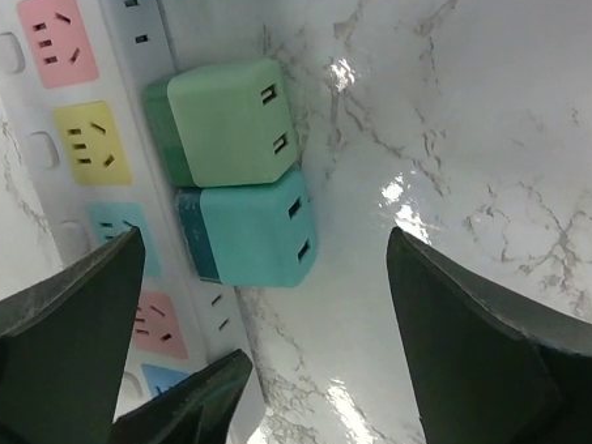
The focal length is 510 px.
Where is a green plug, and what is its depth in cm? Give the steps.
Position in the image: (228, 124)
Edges: (155, 138), (289, 116)
Size in pixels = sqrt((289 - 155)^2 + (138 - 116)^2) = 136 px
Physical size ≈ 5.0 cm
Depth = focal length * physical size / size in pixels = 510 * 5.0 / 136 = 18.8 cm
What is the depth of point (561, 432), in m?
0.062
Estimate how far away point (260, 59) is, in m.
0.183
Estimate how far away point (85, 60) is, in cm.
18.4
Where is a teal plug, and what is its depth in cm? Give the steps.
Position in the image: (248, 230)
Edges: (189, 246), (313, 224)
Size in pixels = sqrt((313 - 189)^2 + (246 - 224)^2) = 126 px
Physical size ≈ 4.9 cm
Depth = focal length * physical size / size in pixels = 510 * 4.9 / 126 = 19.8 cm
